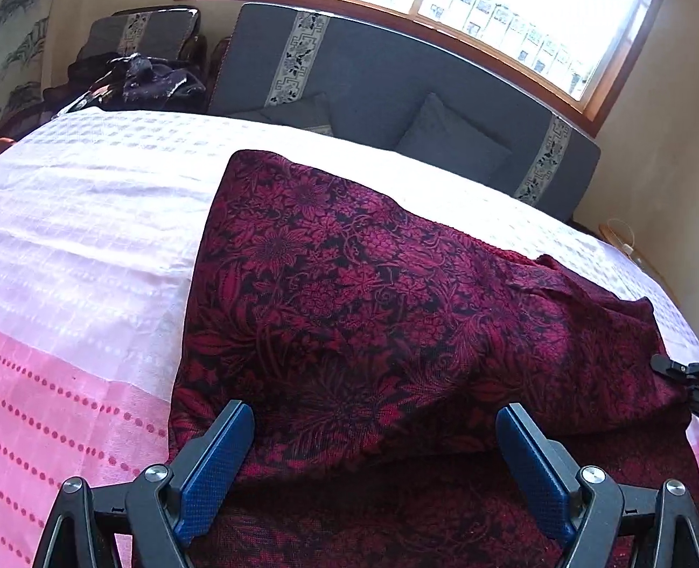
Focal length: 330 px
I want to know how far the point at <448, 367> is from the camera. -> Approximately 115 mm
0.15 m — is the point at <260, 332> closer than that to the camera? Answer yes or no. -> Yes
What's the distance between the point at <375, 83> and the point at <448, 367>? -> Approximately 1126 mm
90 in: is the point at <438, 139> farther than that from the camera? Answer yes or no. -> No
